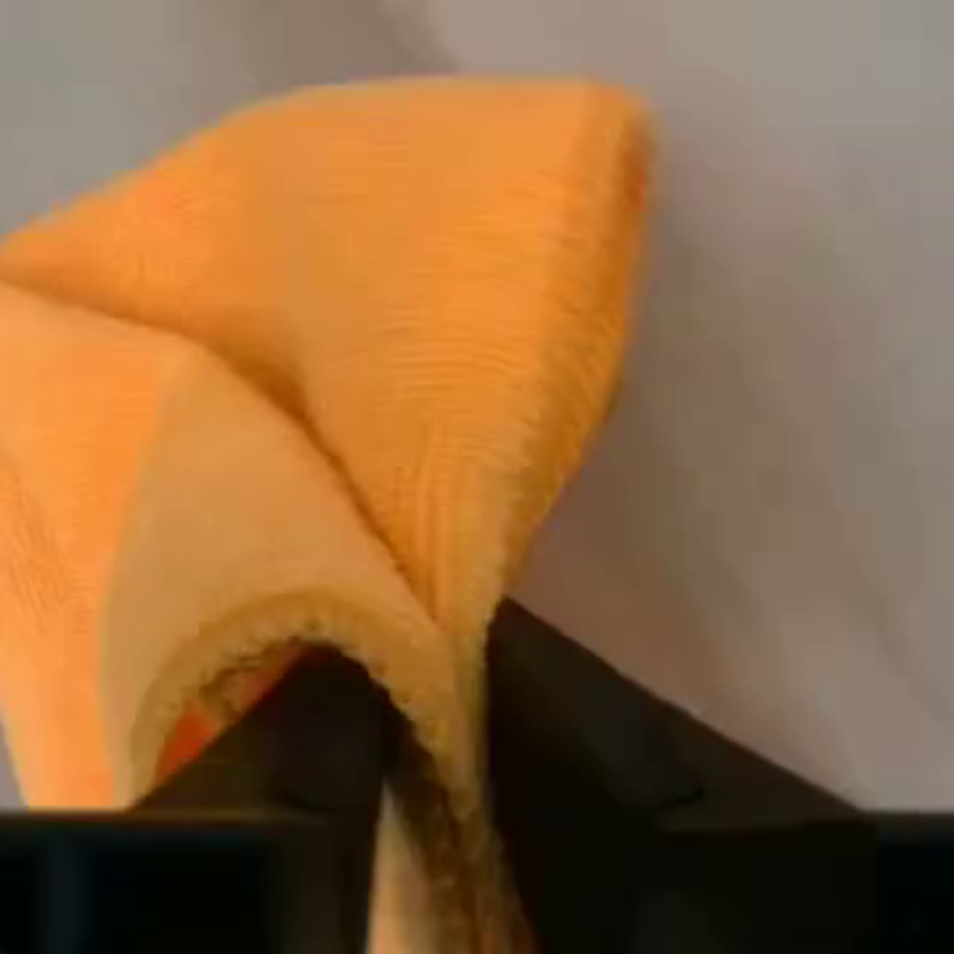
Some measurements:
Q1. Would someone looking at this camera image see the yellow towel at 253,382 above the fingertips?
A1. yes

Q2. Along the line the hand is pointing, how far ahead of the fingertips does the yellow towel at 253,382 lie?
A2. about 3 centimeters

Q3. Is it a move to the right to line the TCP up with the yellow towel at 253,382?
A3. no

